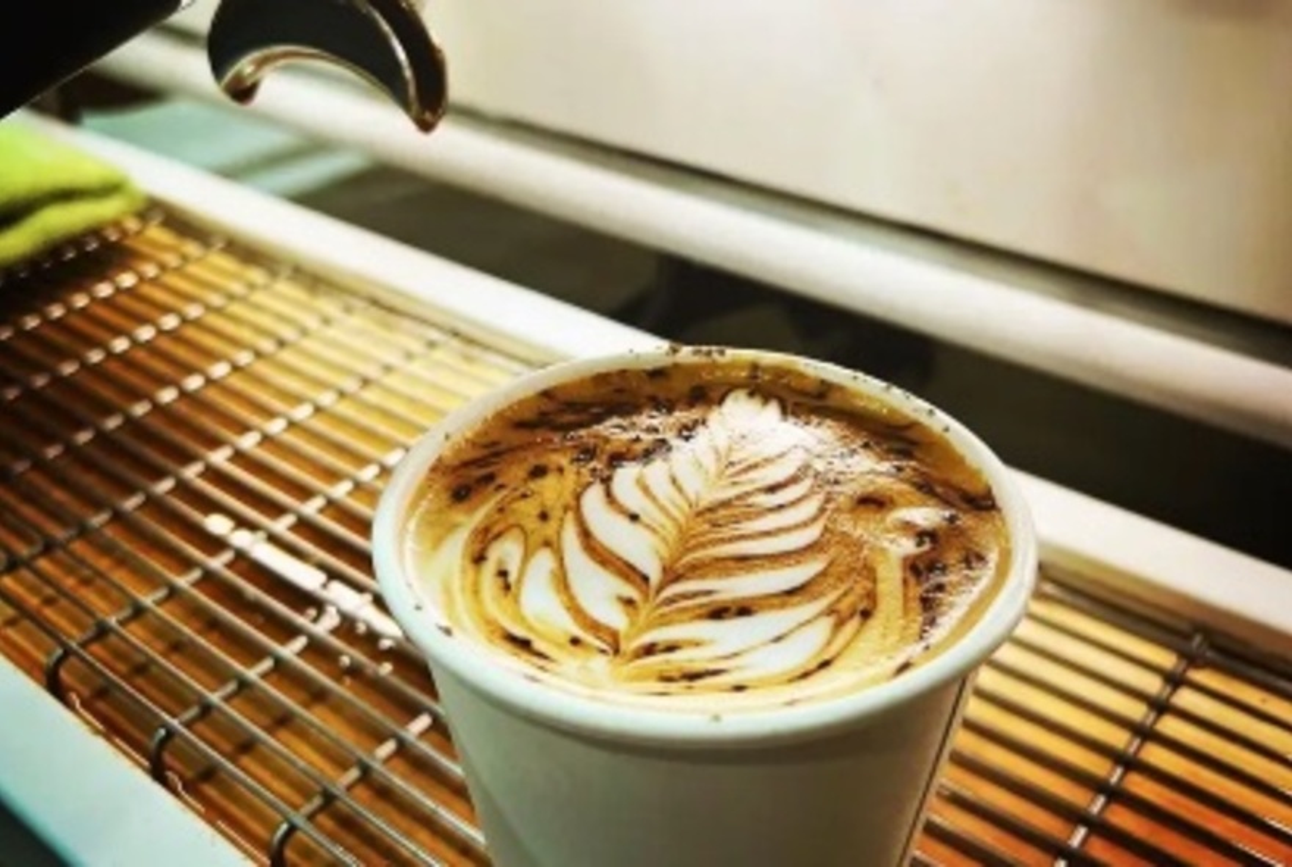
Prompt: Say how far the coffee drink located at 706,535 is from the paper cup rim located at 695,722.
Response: ~4.5 centimeters.

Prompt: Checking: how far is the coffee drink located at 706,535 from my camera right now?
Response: ~30.7 centimeters.

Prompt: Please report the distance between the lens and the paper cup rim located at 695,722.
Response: ~26.7 centimeters.

